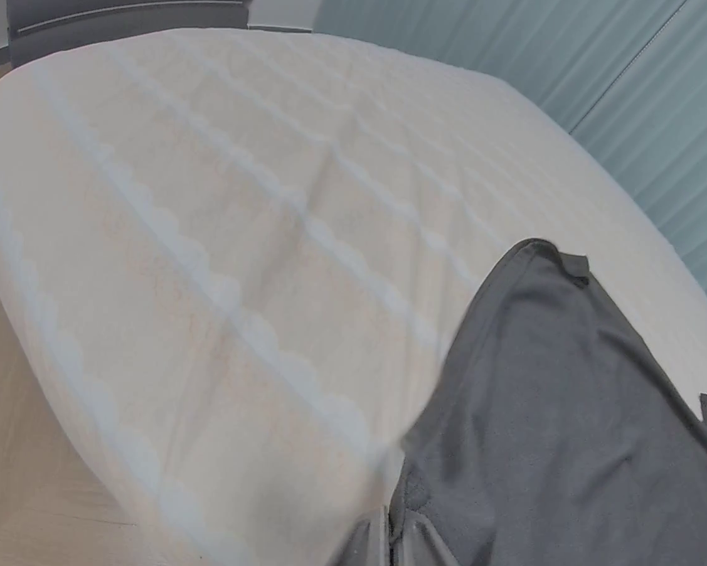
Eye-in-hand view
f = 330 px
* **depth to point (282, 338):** 155 mm
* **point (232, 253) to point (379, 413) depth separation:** 27 mm
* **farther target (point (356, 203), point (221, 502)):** Point (356, 203)
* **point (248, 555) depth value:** 95 mm
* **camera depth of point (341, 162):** 262 mm
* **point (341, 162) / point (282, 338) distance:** 165 mm
